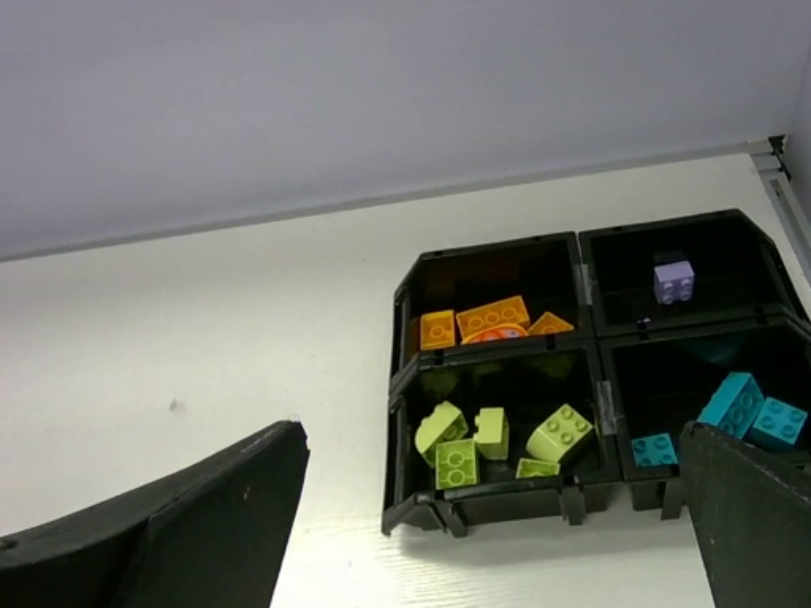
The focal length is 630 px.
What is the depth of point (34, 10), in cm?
59.3
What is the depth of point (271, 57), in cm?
63.6
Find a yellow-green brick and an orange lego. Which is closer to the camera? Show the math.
Yellow-green brick: at (566, 429), depth ≈ 49.7 cm
Orange lego: at (506, 311), depth ≈ 57.9 cm
Comparison: 49.7 < 57.9
Answer: yellow-green brick
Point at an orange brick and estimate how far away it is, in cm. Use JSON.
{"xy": [548, 319], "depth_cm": 56.9}
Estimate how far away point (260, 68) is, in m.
0.65
